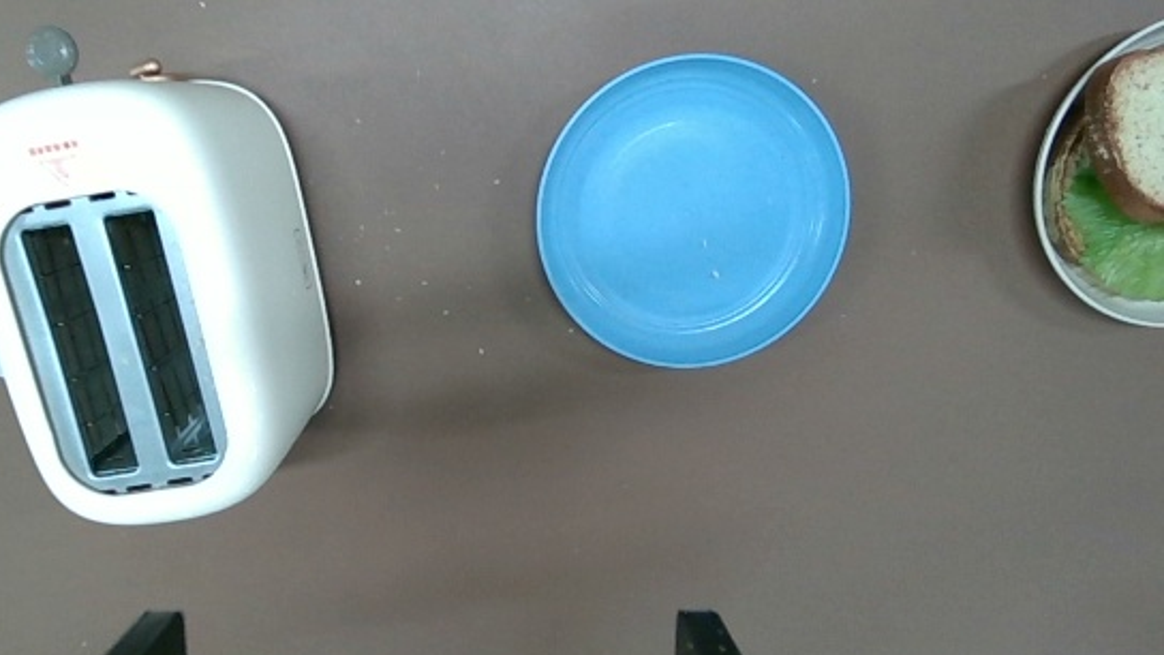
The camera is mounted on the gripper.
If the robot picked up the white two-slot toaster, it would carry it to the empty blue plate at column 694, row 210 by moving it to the right in the frame.
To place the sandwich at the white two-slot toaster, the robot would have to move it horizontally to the left in the image.
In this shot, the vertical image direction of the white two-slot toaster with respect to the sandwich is down.
